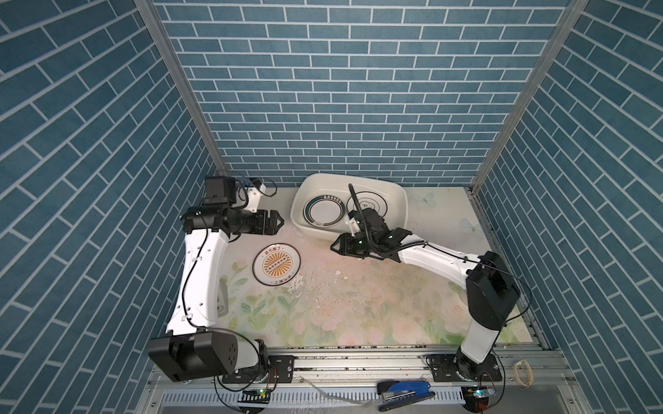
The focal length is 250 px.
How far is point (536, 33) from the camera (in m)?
0.778
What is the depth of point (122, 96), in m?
0.644
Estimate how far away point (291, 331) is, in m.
0.824
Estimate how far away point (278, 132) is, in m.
1.034
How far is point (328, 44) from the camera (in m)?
0.794
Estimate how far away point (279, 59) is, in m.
0.826
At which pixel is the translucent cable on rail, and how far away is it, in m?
(319, 392), 0.715 m
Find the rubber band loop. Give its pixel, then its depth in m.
(519, 362), 0.745 m
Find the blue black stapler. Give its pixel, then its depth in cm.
(395, 393), 69.2 cm
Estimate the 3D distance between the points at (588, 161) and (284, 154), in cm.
102.8
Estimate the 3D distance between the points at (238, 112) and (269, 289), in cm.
67.5
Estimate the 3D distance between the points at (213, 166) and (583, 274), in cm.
135.2
